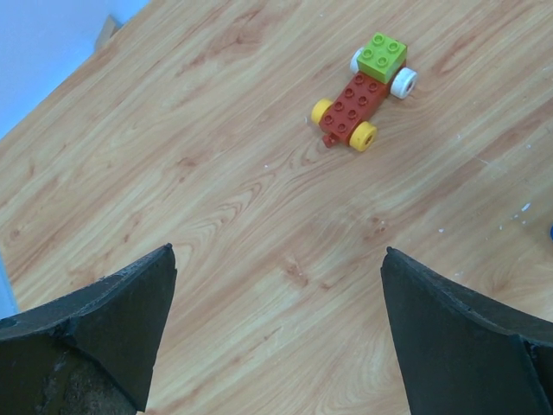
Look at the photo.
Operator: quick q: point column 237, row 96 under 20 centimetres from the cam? Yes or no?
Robot: No.
Operator: What depth does the camera see point column 314, row 274 at?
Robot: 35.8 centimetres.
Operator: How far apart are point column 110, row 374 and point column 314, row 274 in real space, point to point?
Robot: 27.9 centimetres.
Operator: What distance separates point column 536, row 109 from the camera?
Robot: 32.4 centimetres.
Operator: Depth reading at point column 320, row 138?
Robot: 38.6 centimetres.
Operator: how far between point column 536, row 109 and point column 237, row 96
Robot: 29.8 centimetres.
Operator: point column 63, row 116 or point column 110, row 374 nearer to camera
Robot: Point column 110, row 374.
